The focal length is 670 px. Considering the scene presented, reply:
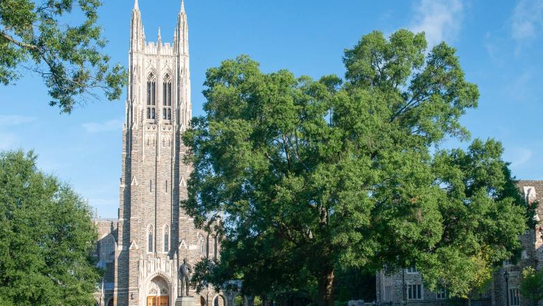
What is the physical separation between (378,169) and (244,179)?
652 cm

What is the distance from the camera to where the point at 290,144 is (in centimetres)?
3518

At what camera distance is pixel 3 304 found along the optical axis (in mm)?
37320

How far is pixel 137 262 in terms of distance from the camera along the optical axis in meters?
79.1

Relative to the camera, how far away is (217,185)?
1366 inches

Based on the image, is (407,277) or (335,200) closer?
(335,200)

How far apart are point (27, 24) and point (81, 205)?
27626mm

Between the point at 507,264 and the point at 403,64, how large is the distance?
23.4 m

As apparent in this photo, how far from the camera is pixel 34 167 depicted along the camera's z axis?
42.5 m

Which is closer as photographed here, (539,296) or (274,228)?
(274,228)

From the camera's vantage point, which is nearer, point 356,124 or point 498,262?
point 356,124

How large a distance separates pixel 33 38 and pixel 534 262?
42.0 metres

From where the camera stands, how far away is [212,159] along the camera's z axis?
1385 inches

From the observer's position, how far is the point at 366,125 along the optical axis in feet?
106

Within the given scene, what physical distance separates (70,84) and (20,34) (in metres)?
1.86

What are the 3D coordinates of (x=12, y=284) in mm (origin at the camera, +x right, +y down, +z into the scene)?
(-14603, 7426, 38328)

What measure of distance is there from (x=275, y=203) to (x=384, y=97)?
28.4 feet

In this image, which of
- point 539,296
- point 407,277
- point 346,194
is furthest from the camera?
point 407,277

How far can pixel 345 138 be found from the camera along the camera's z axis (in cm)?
3313

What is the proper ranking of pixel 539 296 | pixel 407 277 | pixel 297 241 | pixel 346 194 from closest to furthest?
pixel 346 194 → pixel 297 241 → pixel 539 296 → pixel 407 277

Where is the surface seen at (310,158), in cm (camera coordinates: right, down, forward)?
(194, 26, 3305)

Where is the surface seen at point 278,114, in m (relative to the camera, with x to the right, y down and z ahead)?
(0.34, -1.87, 32.78)

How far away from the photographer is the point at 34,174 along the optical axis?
4165 centimetres
